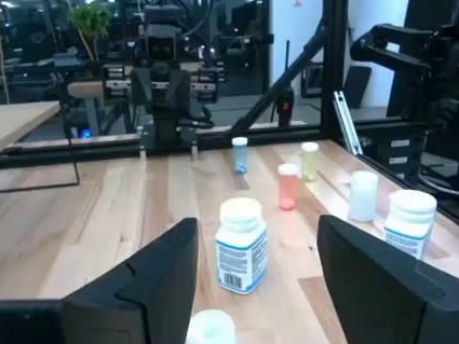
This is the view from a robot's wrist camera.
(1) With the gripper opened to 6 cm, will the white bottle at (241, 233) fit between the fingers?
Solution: Yes.
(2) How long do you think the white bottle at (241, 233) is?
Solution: I make the white bottle at (241, 233) about 9.1 cm.
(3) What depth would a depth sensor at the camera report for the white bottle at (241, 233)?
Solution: I'd estimate 31.9 cm.
